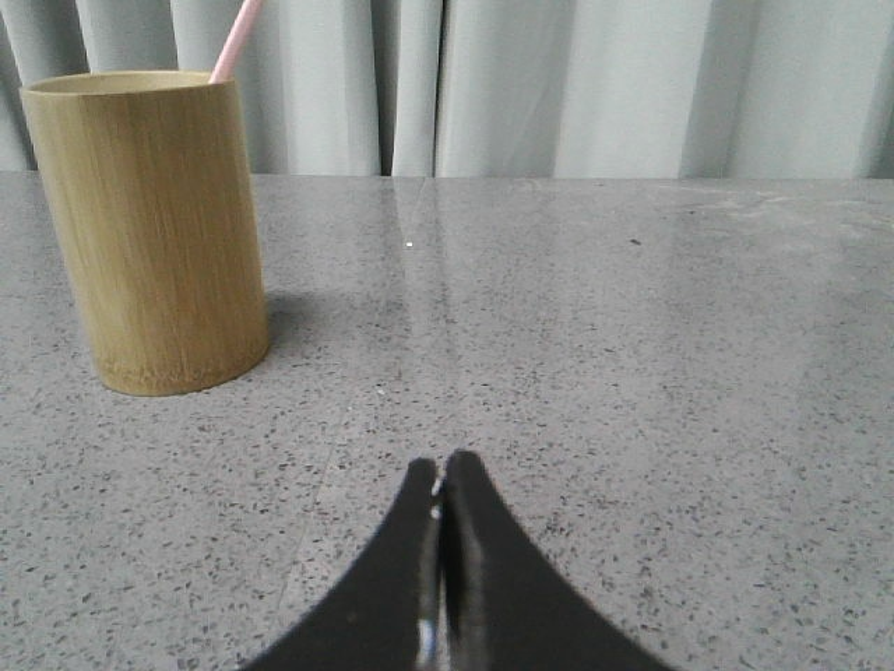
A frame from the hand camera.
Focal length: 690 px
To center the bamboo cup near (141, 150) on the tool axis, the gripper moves 12 cm left and 4 cm up.
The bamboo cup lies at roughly 26 cm from the camera.
